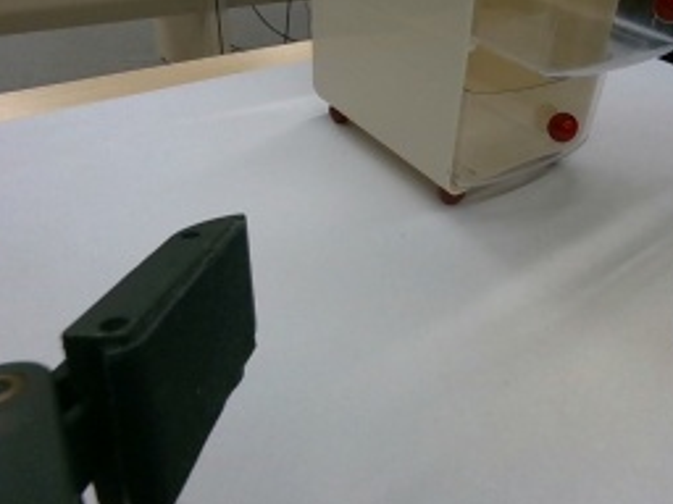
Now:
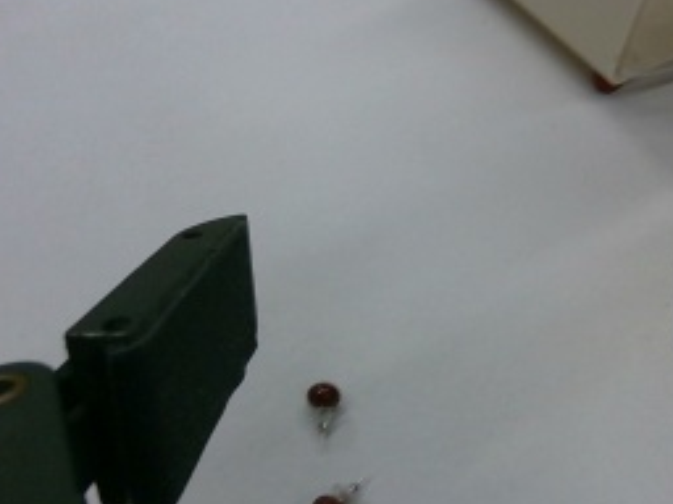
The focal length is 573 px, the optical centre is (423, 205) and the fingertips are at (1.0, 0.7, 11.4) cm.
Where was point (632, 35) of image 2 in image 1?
[458, 150]
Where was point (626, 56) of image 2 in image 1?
[458, 168]
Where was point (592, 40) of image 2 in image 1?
[430, 159]
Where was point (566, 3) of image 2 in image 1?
[405, 130]
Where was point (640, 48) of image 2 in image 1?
[471, 162]
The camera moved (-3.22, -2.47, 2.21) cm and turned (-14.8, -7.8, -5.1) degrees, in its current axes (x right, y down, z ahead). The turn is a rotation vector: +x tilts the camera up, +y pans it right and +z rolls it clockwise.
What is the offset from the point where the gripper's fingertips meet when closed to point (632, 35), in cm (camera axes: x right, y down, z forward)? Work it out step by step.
Match in image 1: (458, 150)
Lens distortion: small
Without the rotation = (458, 150) rotated by (14.8, 7.8, 5.1) degrees = (555, -2)
Shift in x = 555 - 632 = -77 px
Pixels from centre = 555 - 423 = 132 px
Depth = (focal length × move right - pixels from centre × move ahead) / shift = (573 × (-3.22) - 132 × 2.21) / (-77) = (-1845.06 - 291.72) / (-77) = -2136.78 / (-77) = 27.8 cm
Right of the camera = (x - centre x) × depth / focal length = (632 - 423) × 27.8 / 573 = 10.1 cm
Down from the camera = (y - centre y) × depth / focal length = (35 - 205) × 27.8 / 573 = -8.2 cm
From the fingertips = (right, down, depth) - fingertips = (10.1, -8.2, 27.8) - (1.0, 0.7, 11.4) = (9.1, -8.9, 16.4) cm
Would closing now pinch that exact spot? no
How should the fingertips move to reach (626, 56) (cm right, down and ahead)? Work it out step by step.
Match in image 1: (458, 168)
Lens distortion: small
Without the rotation = (458, 168) rotated by (14.8, 7.8, 5.1) degrees = (552, 18)
Shift in x = 552 - 626 = -74 px
Pixels from centre = 552 - 423 = 129 px
Depth = (focal length × move right - pixels from centre × move ahead) / shift = (573 × (-3.22) - 129 × 2.21) / (-74) = (-1845.06 - 285.09) / (-74) = -2130.15 / (-74) = 28.8 cm
Right of the camera = (x - centre x) × depth / focal length = (626 - 423) × 28.8 / 573 = 10.2 cm
Down from the camera = (y - centre y) × depth / focal length = (56 - 205) × 28.8 / 573 = -7.5 cm
From the fingertips = (right, down, depth) - fingertips = (10.2, -7.5, 28.8) - (1.0, 0.7, 11.4) = (9.2, -8.2, 17.4) cm
Would closing now pinch that exact spot? no
